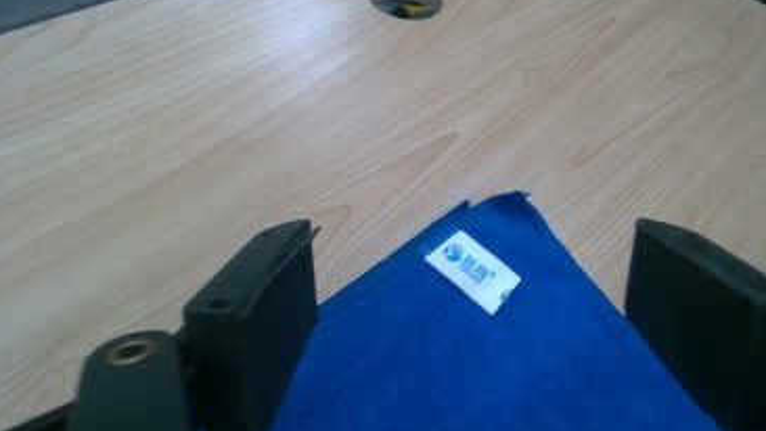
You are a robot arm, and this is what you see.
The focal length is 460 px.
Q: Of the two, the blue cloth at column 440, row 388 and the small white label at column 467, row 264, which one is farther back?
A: Farther: the small white label
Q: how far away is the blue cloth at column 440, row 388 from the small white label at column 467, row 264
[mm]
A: ~52 mm
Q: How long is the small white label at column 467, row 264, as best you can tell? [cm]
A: I'd guess 3.5 cm.
